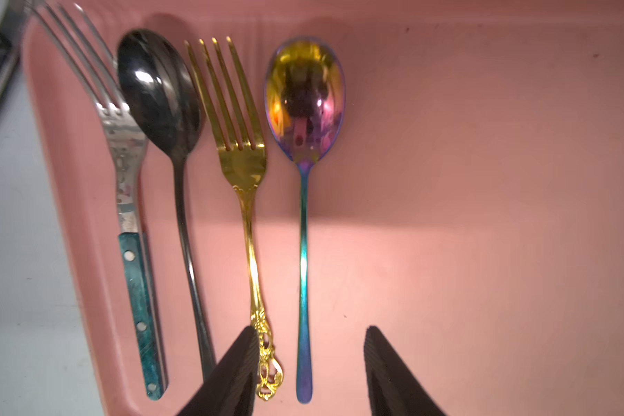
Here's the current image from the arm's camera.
If a vertical line is drawn on the image halfway between the iridescent spoon @ (303, 252) and the teal-handled fork @ (127, 179), is the iridescent spoon @ (303, 252) to its left or right?

right

If your eyes travel up the frame, which of the black spoon @ (161, 93) or the iridescent spoon @ (303, 252) is the final one they meet?

the black spoon

To make the gold fork @ (244, 173)'s bounding box enclose the teal-handled fork @ (127, 179) as well, do you extend it on the left or right side?

left

Seen from the wrist camera, should the robot steer its gripper right or left to approach the black spoon @ (161, 93)?

left

Swinging the camera left or right would put the black spoon @ (161, 93) farther from the centre of view. Which is it?

right

